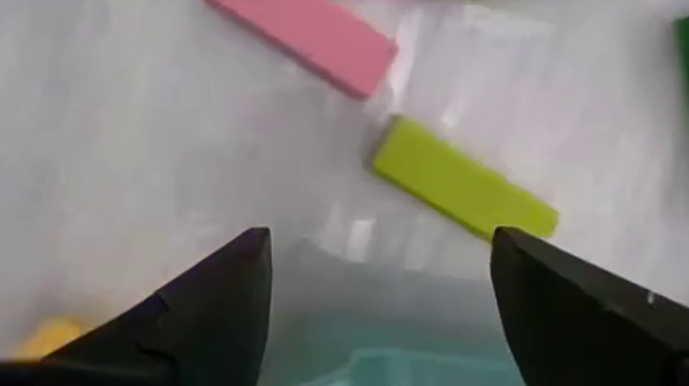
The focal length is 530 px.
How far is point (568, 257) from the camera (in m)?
0.09
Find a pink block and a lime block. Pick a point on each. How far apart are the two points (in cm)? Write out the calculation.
Pink block: at (300, 18), depth ≈ 19.5 cm
Lime block: at (463, 178), depth ≈ 20.2 cm
Gap in the image plane ≈ 8.6 cm
Depth gap = 20.2 − 19.5 = 0.7 cm
Total distance = √(gap in the image plane² + depth gap²) = √(8.6² + 0.7²) = 8.6 cm
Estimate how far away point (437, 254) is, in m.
0.22
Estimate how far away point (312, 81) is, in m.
0.21
